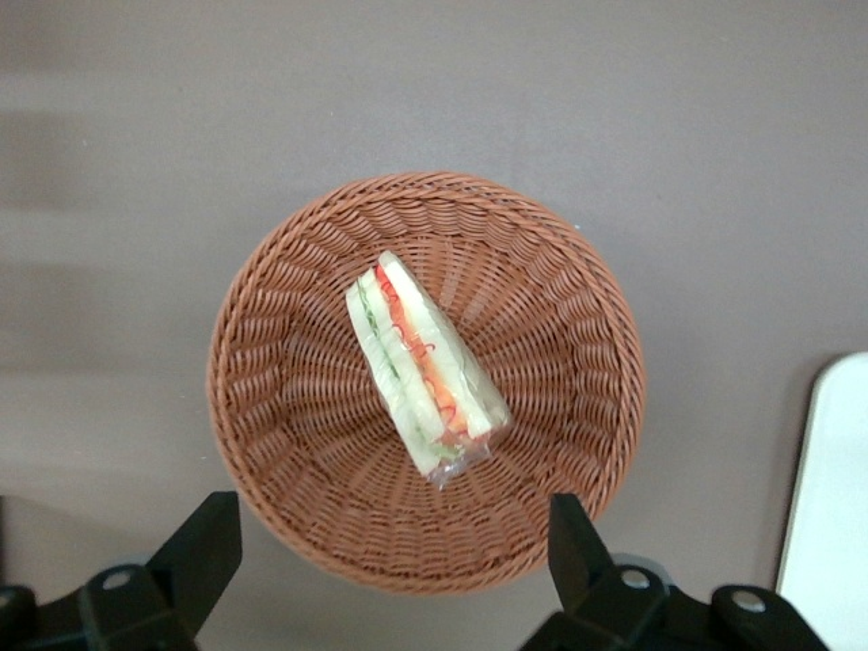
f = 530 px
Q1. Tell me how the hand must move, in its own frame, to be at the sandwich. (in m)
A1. 0.01 meters right, 0.01 meters up, 0.14 meters forward.

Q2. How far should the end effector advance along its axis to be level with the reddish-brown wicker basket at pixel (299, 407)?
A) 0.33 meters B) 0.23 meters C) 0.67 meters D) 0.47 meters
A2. B

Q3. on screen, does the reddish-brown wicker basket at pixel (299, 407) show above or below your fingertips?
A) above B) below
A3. A

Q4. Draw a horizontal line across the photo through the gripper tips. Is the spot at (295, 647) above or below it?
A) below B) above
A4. A

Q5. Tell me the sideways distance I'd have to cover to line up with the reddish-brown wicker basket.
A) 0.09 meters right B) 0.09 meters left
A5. B

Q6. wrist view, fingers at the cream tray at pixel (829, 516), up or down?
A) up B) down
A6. B

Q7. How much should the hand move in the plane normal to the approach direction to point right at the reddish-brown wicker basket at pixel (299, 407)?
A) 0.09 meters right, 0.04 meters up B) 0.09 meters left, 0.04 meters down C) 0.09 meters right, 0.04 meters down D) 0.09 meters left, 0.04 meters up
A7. B

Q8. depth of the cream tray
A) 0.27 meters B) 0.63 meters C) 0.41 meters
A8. C

